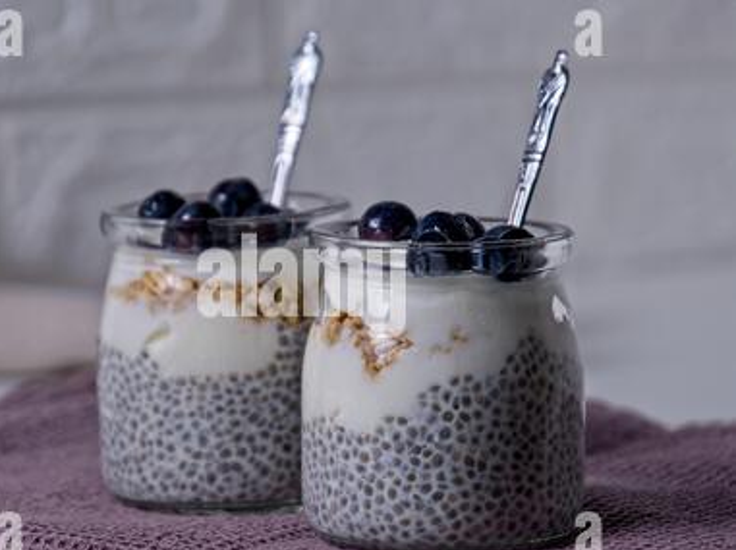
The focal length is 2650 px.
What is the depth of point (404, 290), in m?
0.65
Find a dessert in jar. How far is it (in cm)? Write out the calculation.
Pixel: (445, 375)
Edge pixels: (414, 549), (561, 51)
Apparent size = sqrt((561 - 414)^2 + (549 - 51)^2) = 519 px
True size: about 12.8 cm
Depth = focal length * true size / apparent size = 2650 * 12.8 / 519 = 65.4 cm
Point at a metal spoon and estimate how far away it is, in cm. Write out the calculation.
Pixel: (294, 114)
Edge pixels: (275, 205), (313, 31)
Apparent size = sqrt((313 - 275)^2 + (205 - 31)^2) = 178 px
True size: about 5.1 cm
Depth = focal length * true size / apparent size = 2650 * 5.1 / 178 = 75.9 cm
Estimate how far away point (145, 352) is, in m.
0.72
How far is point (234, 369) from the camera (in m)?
0.71
